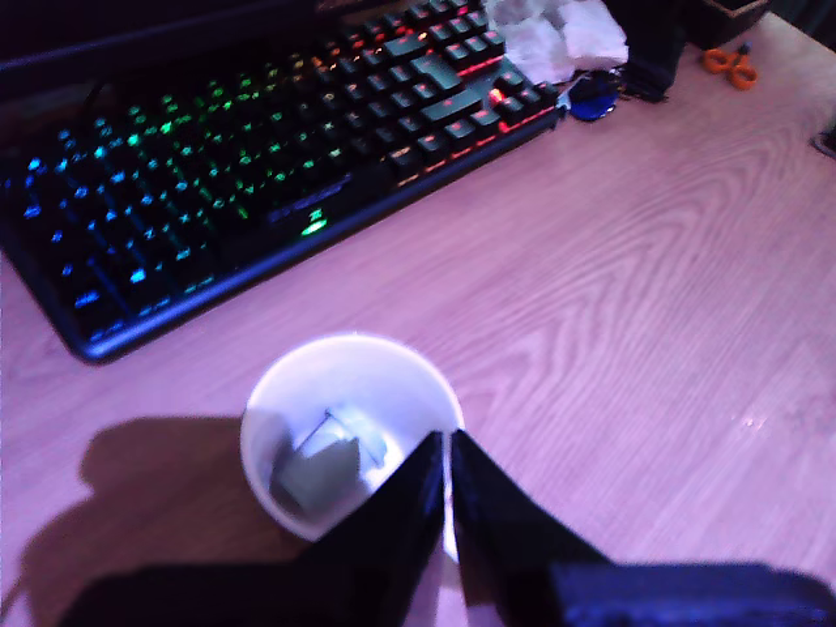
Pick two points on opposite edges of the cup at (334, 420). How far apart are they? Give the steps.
Physical size ≈ 8.0 cm
Endpoints: (250, 485), (419, 355)
Size in the image = sqrt((419 - 250)^2 + (485 - 355)^2) = 213 px
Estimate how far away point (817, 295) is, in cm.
41.0
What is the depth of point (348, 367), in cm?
24.7
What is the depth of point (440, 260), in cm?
36.9
